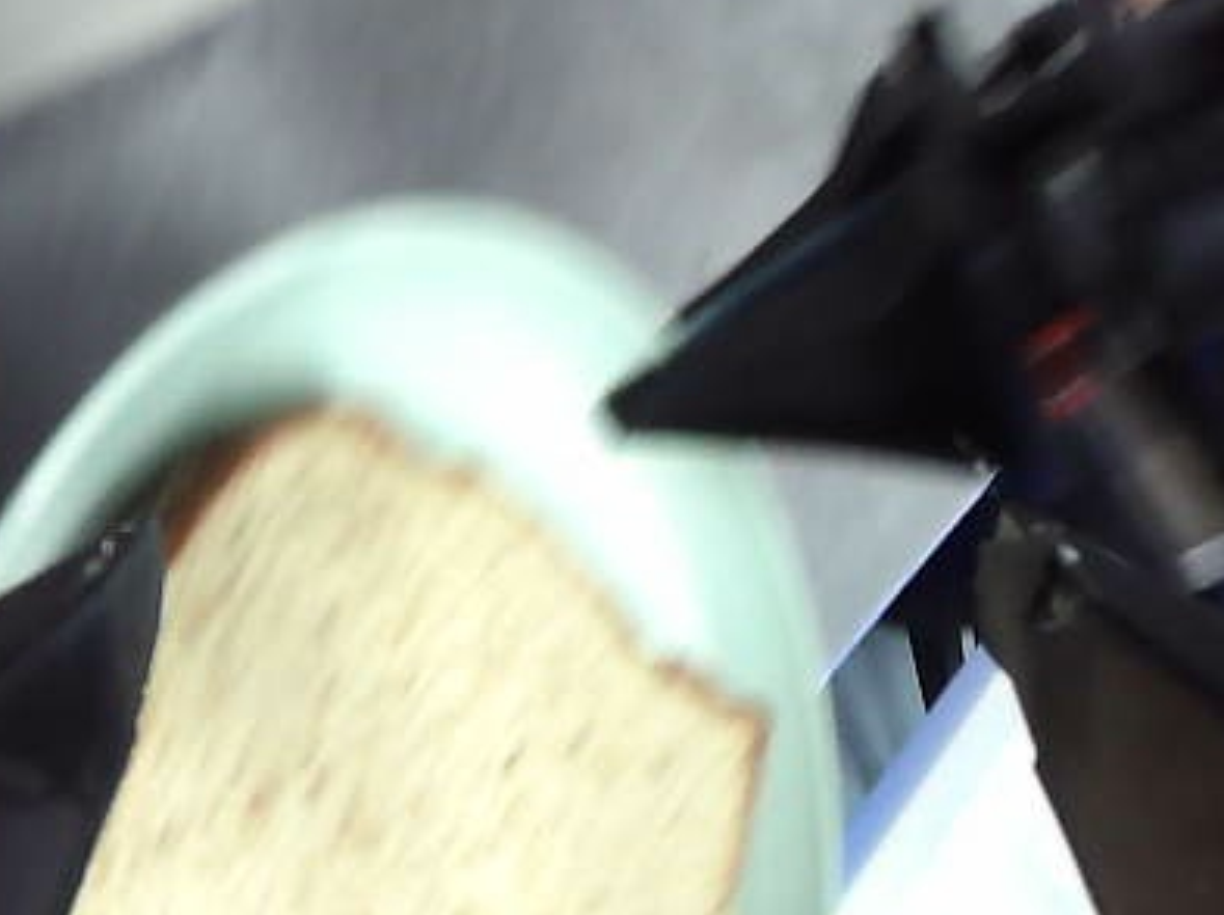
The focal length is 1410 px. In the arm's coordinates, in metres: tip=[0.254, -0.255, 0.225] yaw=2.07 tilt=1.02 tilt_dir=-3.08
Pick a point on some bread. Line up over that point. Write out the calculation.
Bread: pixel (403, 773)
Spot straight below the gripper: (154, 769)
Gap right in the picture: about 0.042 m
Gap up in the picture: about 0.002 m
Picture right, in the arm's axes = (cos(yaw), sin(yaw)) = (cos(2.07), sin(2.07)) = (-0.479, 0.878)
Picture up, in the arm's axes = (-sin(yaw), cos(yaw)) = (-0.878, -0.479)
Move = gap right * picture right + gap up * picture up = 0.042 * (-0.479, 0.878) + 0.002 * (-0.878, -0.479) = (-0.022, 0.036) m
Target = tip + move = (0.254, -0.255) + (-0.022, 0.036) = (0.232, -0.219) m
Length of the move = sqrt((-0.022)^2 + 0.036^2) = 0.042 m
Lined up before moving (within 0.02 m)? 0.042 >= 0.02, so no
